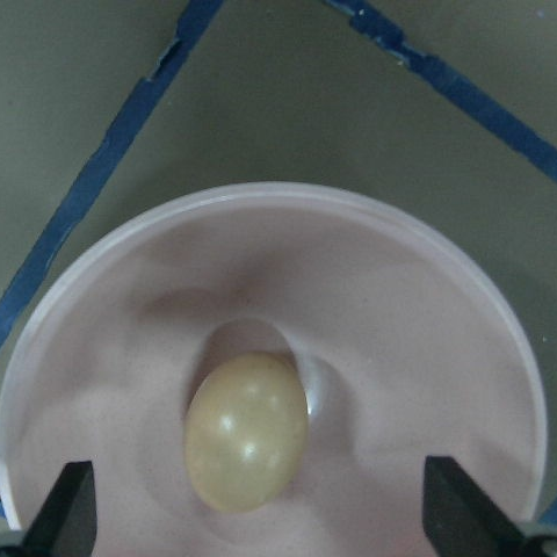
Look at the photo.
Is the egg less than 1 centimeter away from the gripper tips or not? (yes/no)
no
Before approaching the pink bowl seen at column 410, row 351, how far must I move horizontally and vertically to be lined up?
right 5.4 centimeters, up 3.1 centimeters
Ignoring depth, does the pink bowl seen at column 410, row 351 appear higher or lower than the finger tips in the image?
higher
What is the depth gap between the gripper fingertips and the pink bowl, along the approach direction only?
approximately 2.4 centimeters
